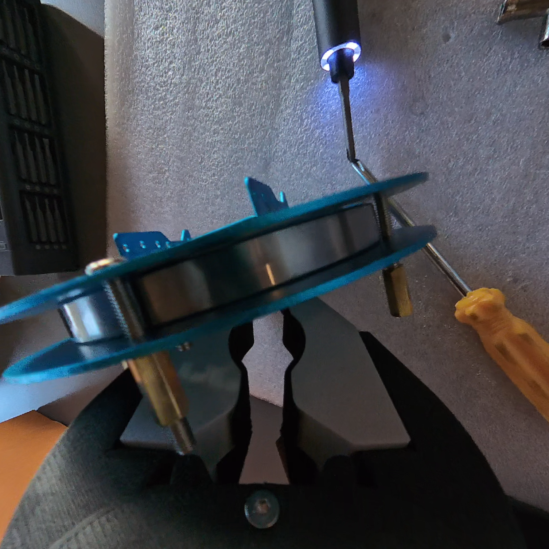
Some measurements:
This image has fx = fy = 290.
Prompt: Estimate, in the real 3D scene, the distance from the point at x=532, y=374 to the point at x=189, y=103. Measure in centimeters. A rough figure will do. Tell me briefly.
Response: About 20 cm apart.

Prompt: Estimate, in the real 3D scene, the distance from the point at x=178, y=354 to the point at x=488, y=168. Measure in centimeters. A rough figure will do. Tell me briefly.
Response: About 13 cm apart.

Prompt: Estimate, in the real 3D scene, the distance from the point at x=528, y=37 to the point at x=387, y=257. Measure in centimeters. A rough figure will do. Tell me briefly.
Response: About 11 cm apart.

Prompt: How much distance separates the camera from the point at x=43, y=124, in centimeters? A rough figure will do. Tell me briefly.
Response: The point at x=43, y=124 sits about 20 cm away.

